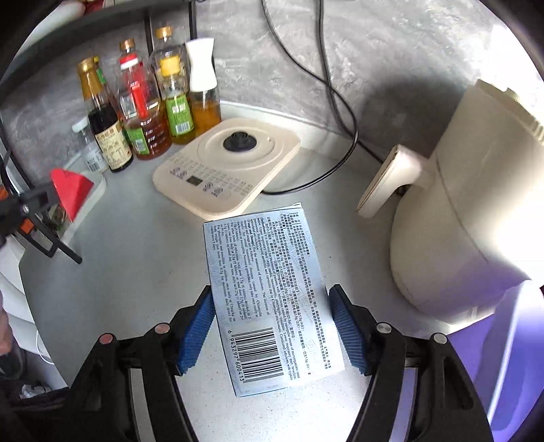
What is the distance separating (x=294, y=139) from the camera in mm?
342

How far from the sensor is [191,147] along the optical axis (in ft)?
1.059

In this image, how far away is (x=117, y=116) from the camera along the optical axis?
262 millimetres

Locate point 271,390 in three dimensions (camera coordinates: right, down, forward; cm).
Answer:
(0.0, 8.5, 8.9)

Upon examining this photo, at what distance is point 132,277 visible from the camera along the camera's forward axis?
0.223 meters

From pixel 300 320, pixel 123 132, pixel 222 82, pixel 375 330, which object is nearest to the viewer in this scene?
pixel 375 330

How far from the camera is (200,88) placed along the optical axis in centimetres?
29.5

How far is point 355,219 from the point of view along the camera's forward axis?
288 mm

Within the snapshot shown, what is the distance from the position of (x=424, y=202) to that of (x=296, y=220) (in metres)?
0.159

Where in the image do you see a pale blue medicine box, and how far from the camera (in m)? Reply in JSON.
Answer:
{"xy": [269, 299], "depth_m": 0.110}

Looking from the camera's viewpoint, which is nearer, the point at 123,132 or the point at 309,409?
the point at 309,409

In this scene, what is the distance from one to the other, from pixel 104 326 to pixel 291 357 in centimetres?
24.4

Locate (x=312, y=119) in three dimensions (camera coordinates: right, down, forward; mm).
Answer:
(74, -207, 336)

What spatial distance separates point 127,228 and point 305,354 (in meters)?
0.295

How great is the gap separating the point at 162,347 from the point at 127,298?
206mm

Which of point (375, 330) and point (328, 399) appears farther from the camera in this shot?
point (328, 399)

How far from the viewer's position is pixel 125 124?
27.9 centimetres

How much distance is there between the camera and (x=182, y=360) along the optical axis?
6.3 centimetres
